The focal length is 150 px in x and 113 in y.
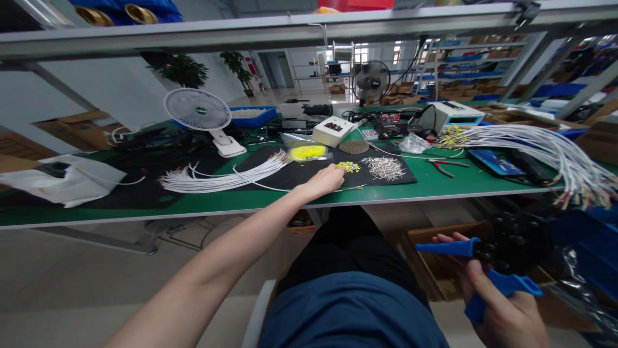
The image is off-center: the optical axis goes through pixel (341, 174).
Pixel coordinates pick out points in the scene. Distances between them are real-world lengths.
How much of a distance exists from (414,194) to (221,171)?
2.196 ft

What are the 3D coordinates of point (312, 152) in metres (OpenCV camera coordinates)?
(-0.117, -0.118, 0.616)

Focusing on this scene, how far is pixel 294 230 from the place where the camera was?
41.11 inches

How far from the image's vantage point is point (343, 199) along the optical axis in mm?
401

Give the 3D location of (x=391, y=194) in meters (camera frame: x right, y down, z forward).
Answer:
(0.137, 0.073, 0.411)

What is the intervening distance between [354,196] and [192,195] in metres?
0.48

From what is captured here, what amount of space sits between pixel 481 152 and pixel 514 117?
0.27 metres

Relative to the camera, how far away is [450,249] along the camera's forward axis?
23.2cm

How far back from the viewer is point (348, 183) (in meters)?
0.45

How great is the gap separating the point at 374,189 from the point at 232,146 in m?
0.64

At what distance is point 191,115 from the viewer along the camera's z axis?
0.50 m

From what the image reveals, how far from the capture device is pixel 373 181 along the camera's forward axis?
0.45m

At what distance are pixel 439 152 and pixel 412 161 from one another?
0.14 meters

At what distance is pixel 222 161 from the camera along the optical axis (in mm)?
617

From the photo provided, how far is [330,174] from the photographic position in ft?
1.19

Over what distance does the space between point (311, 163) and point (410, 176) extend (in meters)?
0.34

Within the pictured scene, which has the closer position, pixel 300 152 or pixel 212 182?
pixel 212 182

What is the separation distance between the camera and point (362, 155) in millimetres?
590

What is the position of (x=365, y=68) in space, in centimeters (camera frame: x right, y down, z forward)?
(21.0, -120.6, 130.2)

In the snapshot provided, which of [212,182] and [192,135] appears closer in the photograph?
[212,182]
